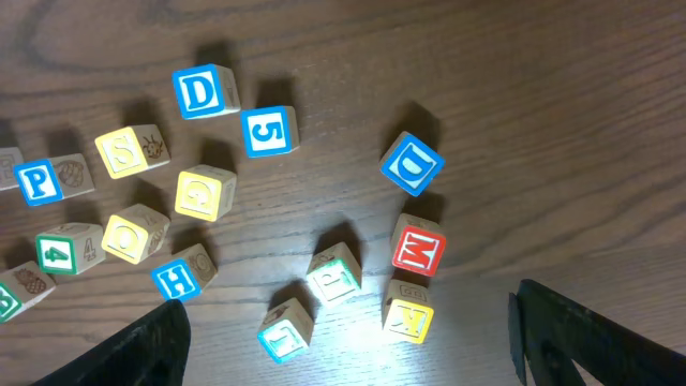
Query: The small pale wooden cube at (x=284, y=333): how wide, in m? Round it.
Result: To fit around the small pale wooden cube at (x=284, y=333), the fingers should spread 0.04 m.
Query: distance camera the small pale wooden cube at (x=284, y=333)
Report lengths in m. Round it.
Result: The range from the camera to the small pale wooden cube at (x=284, y=333) is 0.26 m.
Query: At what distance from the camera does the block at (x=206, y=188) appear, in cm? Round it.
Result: The block at (x=206, y=188) is at a depth of 24 cm.
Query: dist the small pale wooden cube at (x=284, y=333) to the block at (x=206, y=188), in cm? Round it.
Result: Taking depth into account, the small pale wooden cube at (x=284, y=333) and the block at (x=206, y=188) are 12 cm apart.
